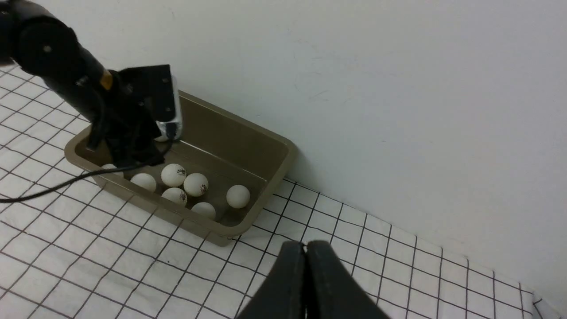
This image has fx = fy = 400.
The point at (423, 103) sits 56.6 cm from the camera.
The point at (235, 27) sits 60.5 cm from the camera.
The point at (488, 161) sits 58.4 cm from the camera.
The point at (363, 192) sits 71.9 cm from the camera.
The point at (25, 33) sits 34.5 cm from the camera.
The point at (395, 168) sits 65.6 cm from the camera.
